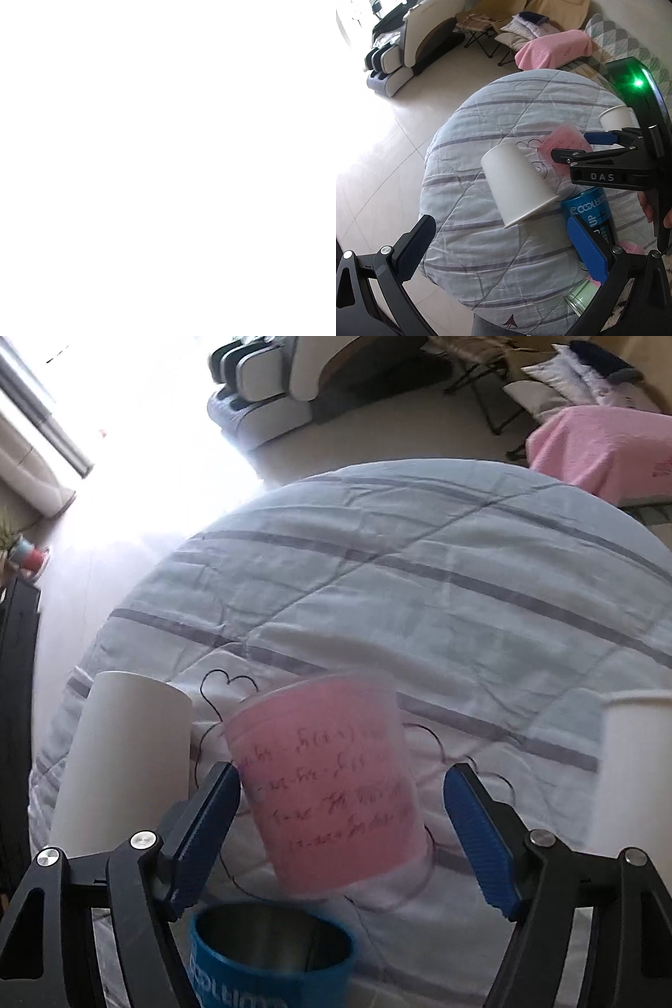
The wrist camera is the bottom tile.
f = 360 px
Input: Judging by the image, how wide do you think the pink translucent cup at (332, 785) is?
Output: ~5.9 centimetres.
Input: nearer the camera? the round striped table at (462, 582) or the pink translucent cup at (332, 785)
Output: The pink translucent cup.
